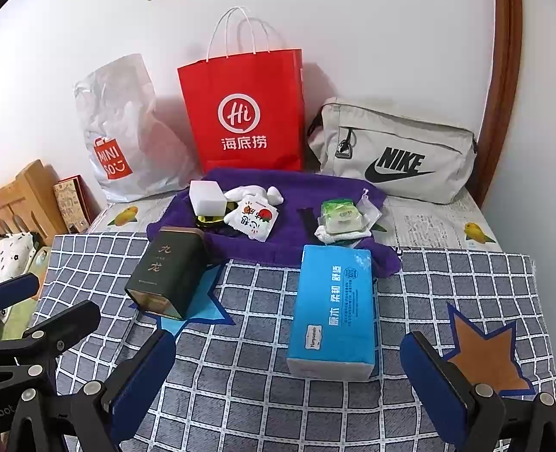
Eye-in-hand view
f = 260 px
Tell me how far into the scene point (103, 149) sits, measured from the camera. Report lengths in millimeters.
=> Measured from the camera, point (103, 149) is 448mm away.
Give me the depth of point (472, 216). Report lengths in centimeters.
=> The estimated depth of point (472, 216) from the camera is 45.0cm.
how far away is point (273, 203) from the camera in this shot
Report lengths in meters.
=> Relative to the camera, point (273, 203) sits at a depth of 0.486m.
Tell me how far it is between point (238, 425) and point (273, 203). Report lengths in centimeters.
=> The vector from point (238, 425) to point (273, 203) has a length of 36.7cm.
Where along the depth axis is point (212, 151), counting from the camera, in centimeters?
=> Measured from the camera, point (212, 151) is 55.2cm away.
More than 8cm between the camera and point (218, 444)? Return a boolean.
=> true
